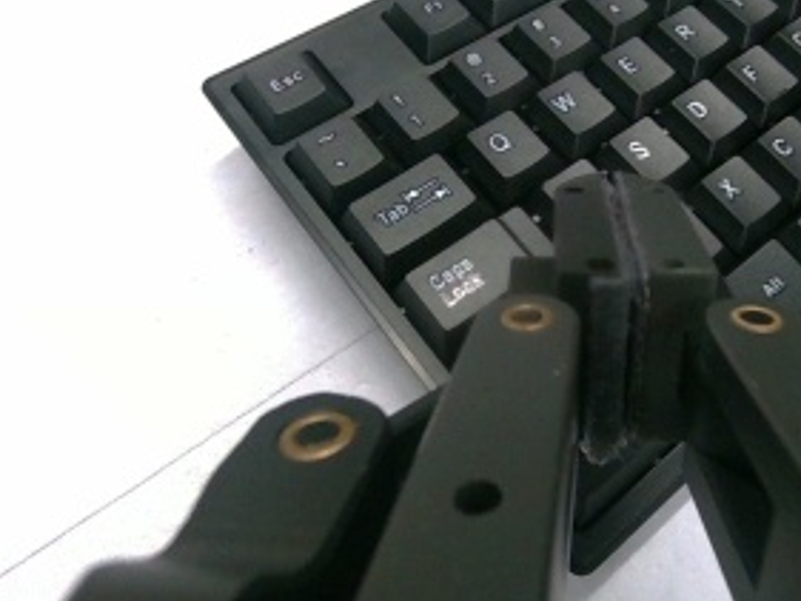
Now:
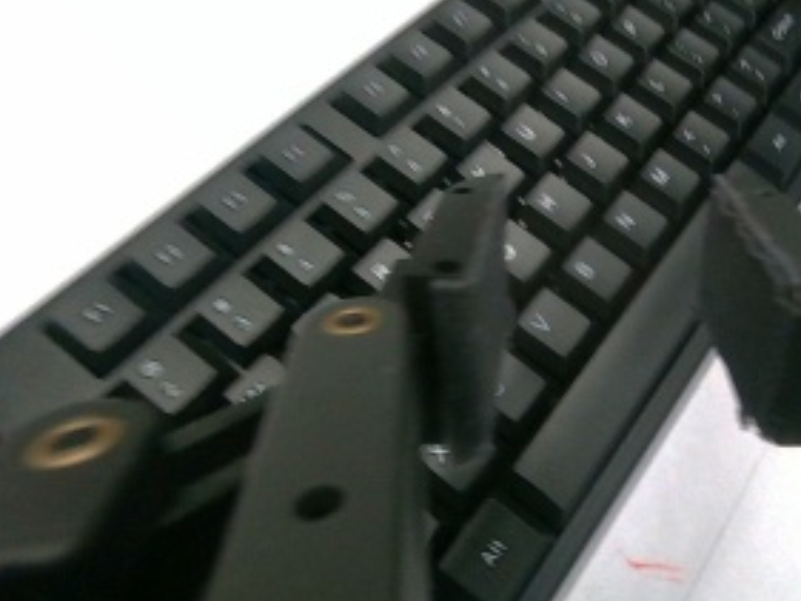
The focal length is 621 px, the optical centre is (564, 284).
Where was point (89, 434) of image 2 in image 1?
on the gripper
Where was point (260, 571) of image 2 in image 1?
on the gripper
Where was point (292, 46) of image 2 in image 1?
out of view
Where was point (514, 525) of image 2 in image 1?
[794, 270]
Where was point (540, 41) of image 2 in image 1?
out of view
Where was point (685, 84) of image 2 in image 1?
out of view
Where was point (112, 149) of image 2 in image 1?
out of view
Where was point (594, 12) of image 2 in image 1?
out of view
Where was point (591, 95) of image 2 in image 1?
out of view
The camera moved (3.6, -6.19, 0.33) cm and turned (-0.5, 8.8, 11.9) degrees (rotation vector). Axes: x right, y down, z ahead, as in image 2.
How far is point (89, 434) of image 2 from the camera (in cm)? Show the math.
In image 1: it moves with the camera, so can't triangulate
Depth ≈ 6.1 cm
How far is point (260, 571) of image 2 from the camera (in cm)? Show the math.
In image 1: it moves with the camera, so can't triangulate
Depth ≈ 4.7 cm
